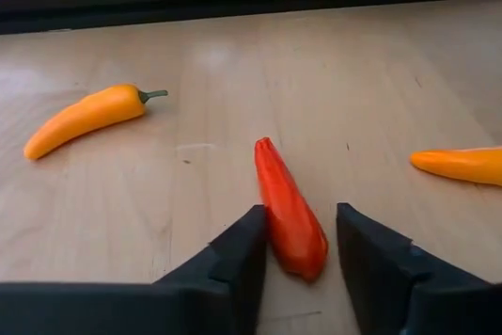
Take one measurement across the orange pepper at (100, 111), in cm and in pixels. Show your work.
True span ≈ 5.1 cm
Edge pixels: (29, 141), (144, 93)
Span in the image = sqrt((144 - 29)^2 + (141 - 93)^2) = 125 px
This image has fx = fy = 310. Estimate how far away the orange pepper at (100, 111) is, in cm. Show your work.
Distance = focal length * true span / span in the image = 310 * 5.1 / 125 = 12.6 cm
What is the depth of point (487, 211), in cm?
10.9
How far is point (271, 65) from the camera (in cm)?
16.7
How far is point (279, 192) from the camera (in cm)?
10.0
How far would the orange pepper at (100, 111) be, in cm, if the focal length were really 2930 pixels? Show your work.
Distance = focal length * true span / span in the image = 2930 * 5.1 / 125 = 119.5 cm
